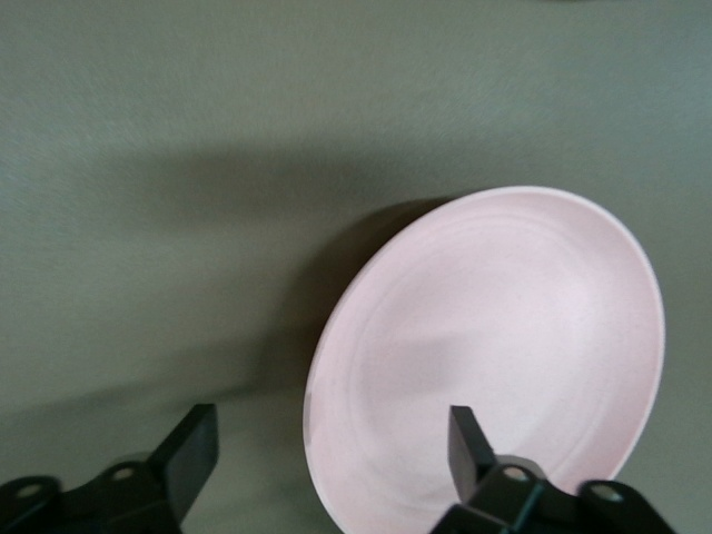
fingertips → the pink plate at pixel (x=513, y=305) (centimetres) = 12.4
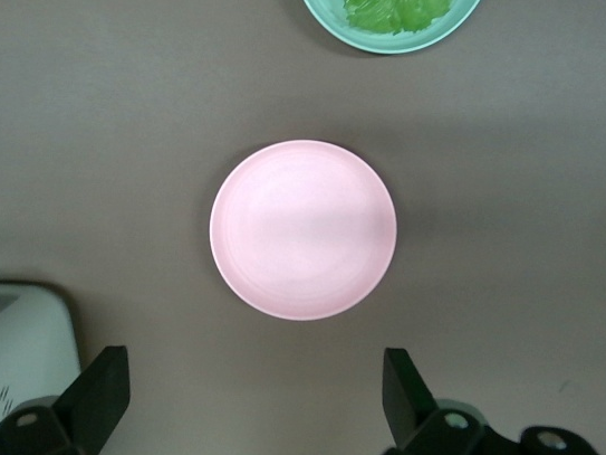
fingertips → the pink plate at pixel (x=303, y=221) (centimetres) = 32.5
